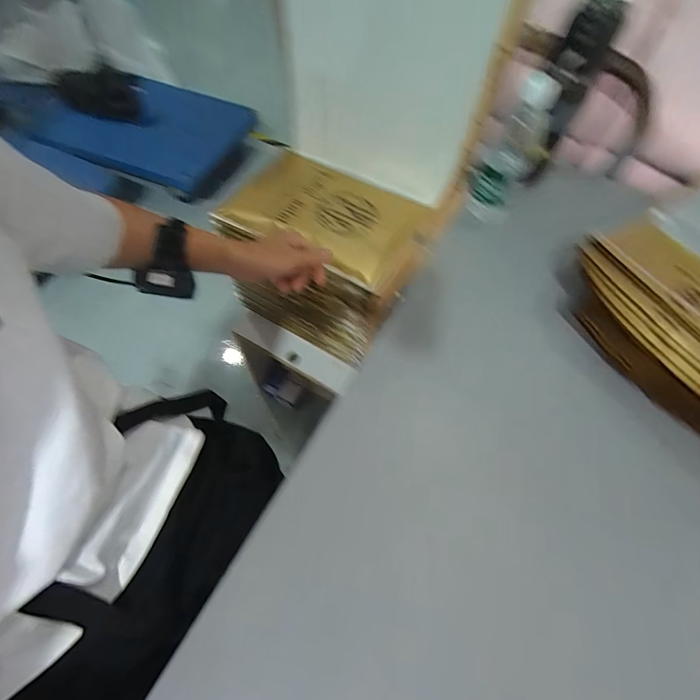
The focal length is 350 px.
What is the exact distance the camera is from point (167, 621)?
14.66 inches

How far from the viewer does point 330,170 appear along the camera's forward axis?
0.71 meters

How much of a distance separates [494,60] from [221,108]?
1485 millimetres

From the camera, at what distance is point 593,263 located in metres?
0.41

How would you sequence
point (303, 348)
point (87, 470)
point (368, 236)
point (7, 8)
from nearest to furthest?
point (87, 470) → point (368, 236) → point (303, 348) → point (7, 8)

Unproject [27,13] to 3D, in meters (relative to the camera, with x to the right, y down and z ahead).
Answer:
(-1.237, -1.289, 1.354)

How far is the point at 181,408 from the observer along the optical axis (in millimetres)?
497

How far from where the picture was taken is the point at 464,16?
573 millimetres

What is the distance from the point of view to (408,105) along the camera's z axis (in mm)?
959

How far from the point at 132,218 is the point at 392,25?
2.138 feet

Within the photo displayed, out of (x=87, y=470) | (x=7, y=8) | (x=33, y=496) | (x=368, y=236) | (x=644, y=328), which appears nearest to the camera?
(x=33, y=496)

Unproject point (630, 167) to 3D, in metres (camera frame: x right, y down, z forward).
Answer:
(0.473, -0.308, 0.595)

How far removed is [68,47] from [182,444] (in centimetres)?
188.5

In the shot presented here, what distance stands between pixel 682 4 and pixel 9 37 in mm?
2123

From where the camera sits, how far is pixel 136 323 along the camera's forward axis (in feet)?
3.60

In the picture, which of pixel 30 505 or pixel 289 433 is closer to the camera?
pixel 30 505

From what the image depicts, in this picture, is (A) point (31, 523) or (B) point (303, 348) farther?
(B) point (303, 348)

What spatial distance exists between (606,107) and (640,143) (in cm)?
8.7

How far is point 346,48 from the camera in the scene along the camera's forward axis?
2.757 ft

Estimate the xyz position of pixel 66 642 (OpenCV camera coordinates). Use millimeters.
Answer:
(-275, 283, 342)

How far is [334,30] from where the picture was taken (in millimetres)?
823

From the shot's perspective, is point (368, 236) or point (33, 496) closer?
point (33, 496)

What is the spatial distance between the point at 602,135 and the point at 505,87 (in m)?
0.25
